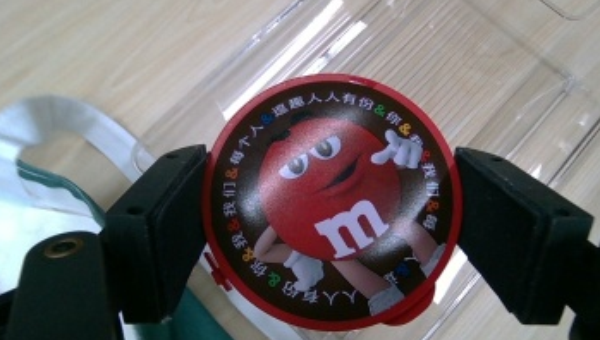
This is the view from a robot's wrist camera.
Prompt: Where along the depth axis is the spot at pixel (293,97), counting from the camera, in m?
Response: 0.085 m

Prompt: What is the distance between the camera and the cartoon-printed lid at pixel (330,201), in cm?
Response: 8.0 cm

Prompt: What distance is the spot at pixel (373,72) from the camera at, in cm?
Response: 27.4 cm

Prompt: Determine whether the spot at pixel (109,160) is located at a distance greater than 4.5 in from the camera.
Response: Yes

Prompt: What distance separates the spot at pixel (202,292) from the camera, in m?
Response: 0.239 m

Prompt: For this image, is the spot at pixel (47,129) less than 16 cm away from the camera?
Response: No

